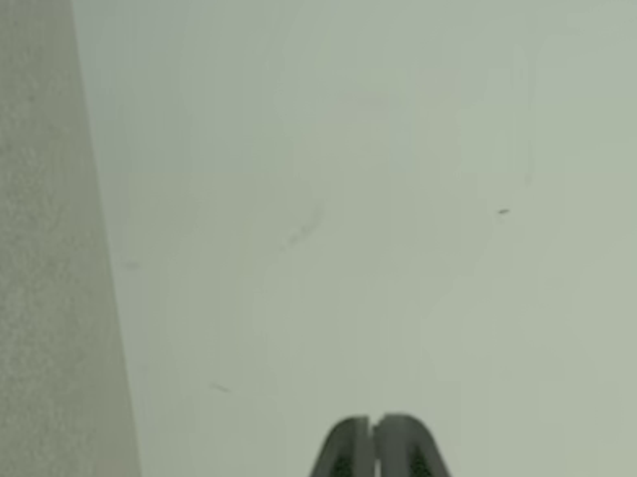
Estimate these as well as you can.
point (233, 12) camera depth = 592 mm.
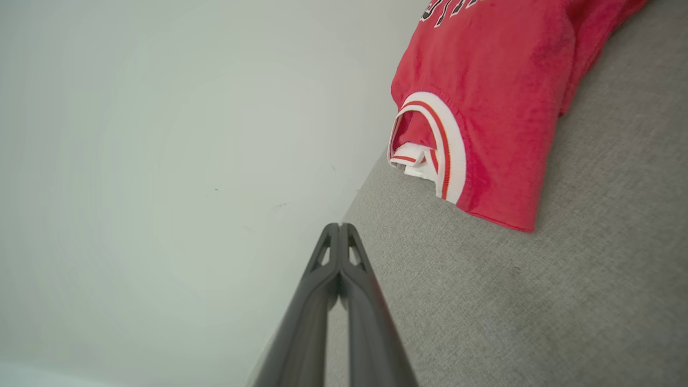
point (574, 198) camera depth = 144 mm.
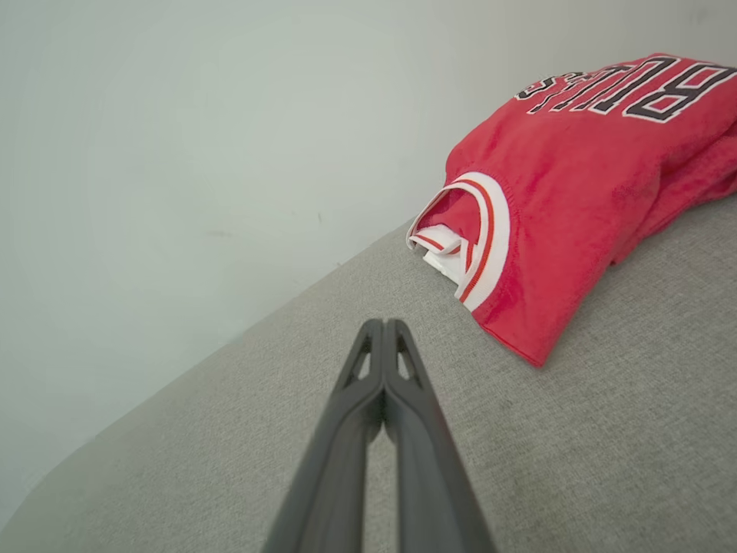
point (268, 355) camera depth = 358 mm.
